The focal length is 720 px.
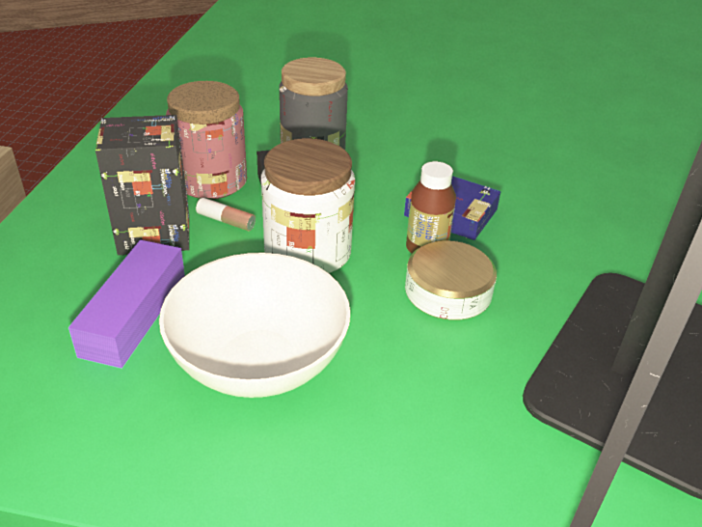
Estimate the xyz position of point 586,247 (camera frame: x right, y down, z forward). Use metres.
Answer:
(0.253, -0.017, 0.775)

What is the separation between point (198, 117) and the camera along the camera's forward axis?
29.48 inches

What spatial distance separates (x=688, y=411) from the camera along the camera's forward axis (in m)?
0.590

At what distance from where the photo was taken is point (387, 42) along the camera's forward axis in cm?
118.8

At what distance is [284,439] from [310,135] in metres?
0.381

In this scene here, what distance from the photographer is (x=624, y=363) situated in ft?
2.006

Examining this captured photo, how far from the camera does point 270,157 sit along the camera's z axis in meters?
0.677

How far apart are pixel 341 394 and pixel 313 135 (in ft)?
1.103

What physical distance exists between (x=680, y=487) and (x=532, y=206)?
378 mm

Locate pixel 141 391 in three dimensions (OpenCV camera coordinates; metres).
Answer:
(-0.174, 0.106, 0.595)

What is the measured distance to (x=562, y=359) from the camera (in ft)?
2.066

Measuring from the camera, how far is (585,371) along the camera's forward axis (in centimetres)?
62.0

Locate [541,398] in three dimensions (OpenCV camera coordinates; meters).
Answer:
(0.157, 0.111, 0.594)

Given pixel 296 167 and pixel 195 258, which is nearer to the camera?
pixel 296 167

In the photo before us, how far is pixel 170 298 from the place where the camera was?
604mm

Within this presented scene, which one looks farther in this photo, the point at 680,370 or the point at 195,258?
the point at 195,258

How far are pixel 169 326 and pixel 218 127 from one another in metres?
0.256

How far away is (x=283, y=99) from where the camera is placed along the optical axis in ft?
2.657

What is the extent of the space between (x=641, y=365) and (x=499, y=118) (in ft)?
2.548

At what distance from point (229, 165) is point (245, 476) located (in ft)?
1.230
